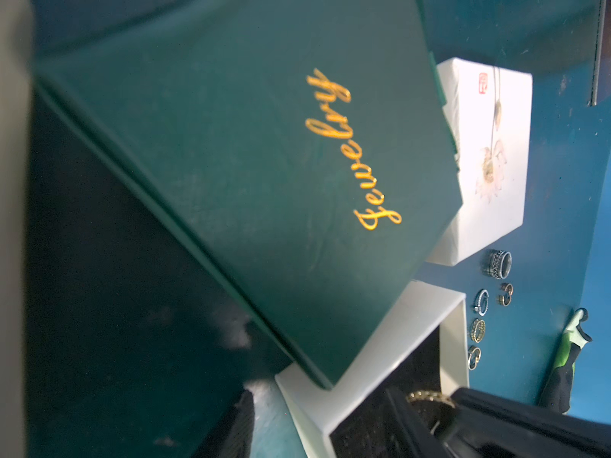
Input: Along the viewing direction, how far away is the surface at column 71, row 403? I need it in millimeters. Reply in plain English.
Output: It's 68 millimetres away.
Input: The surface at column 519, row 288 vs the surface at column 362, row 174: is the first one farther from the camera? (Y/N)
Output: Y
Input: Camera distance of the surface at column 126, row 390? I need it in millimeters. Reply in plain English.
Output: I'd say 74 millimetres.
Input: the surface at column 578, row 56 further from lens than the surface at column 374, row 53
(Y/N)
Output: Y
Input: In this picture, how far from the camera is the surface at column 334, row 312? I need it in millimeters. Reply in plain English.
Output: 67 millimetres, roughly.
